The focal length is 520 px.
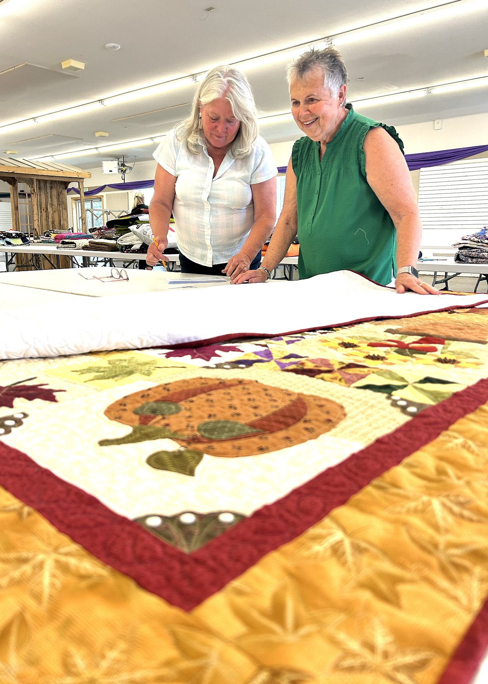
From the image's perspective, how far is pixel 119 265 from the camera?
19.5ft

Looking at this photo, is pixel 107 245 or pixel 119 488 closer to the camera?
pixel 119 488

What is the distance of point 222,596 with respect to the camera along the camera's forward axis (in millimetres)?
273

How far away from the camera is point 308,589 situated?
28 centimetres

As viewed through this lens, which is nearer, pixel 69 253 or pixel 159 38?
pixel 69 253

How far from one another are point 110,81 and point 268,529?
801 cm

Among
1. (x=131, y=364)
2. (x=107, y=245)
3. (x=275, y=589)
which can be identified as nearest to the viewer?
(x=275, y=589)

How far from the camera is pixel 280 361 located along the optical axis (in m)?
0.78

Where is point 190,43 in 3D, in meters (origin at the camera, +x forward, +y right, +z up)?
(5.70, -0.58, 3.26)

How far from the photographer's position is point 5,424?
51cm

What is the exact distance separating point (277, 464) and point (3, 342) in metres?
0.50

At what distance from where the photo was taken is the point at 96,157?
43.9 feet

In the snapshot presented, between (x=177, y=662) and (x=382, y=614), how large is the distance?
4.1 inches

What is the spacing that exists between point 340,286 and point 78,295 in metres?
0.69

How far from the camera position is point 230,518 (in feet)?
1.12

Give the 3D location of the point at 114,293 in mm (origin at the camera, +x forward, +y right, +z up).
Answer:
(1464, -362, 136)

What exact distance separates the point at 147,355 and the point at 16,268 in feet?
18.1

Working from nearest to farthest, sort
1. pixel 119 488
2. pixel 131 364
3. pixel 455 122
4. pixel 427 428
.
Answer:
pixel 119 488, pixel 427 428, pixel 131 364, pixel 455 122

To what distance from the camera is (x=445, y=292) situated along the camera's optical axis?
1626mm

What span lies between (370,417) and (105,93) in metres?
8.48

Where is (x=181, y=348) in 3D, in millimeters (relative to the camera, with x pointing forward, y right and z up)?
(872, -105, -11)

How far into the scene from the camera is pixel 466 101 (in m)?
7.96

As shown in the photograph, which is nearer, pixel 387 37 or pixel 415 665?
pixel 415 665
